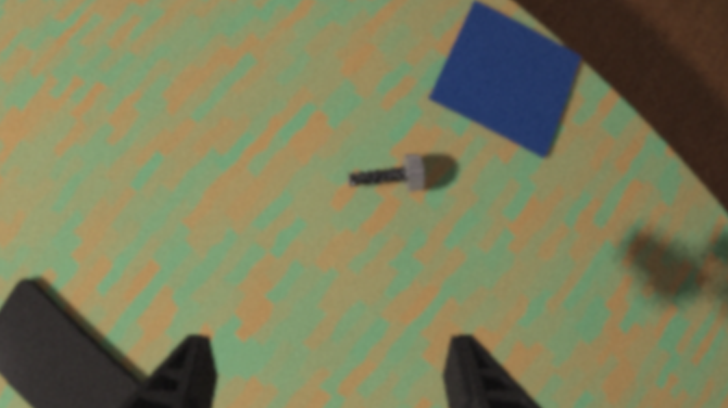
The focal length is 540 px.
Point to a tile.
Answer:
(507, 79)

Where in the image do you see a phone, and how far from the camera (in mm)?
(55, 363), 301 mm

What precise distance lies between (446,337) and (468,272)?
0.146 feet

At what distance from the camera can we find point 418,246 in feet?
1.13

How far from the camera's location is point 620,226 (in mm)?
361

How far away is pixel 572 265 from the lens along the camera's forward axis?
0.35m

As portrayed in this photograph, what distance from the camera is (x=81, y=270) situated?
0.32 meters

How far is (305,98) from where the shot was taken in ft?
1.17

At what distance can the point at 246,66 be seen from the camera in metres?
0.36

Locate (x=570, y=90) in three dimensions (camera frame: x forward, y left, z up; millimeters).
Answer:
(375, -151, 87)

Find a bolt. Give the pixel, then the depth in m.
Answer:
[405,174], 0.336 m

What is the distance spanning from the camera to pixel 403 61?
366mm

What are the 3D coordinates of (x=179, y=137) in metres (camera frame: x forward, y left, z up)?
(0.343, 0.121, 0.046)

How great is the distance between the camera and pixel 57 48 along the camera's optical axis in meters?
0.35
